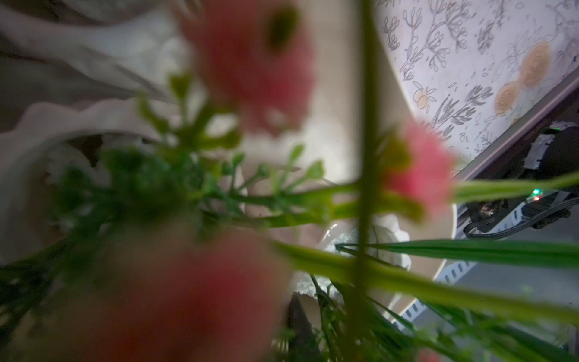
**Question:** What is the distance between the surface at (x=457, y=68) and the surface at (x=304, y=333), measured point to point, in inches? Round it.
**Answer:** 9 inches.

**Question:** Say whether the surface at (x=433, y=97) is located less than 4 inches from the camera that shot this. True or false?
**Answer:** False.

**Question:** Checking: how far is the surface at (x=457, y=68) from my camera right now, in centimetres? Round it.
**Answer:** 18 centimetres.

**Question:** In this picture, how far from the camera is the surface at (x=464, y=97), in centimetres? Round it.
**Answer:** 19 centimetres.

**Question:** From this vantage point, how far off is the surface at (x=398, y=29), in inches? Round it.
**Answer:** 6 inches.

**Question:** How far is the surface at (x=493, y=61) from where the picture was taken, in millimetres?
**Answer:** 188 millimetres.

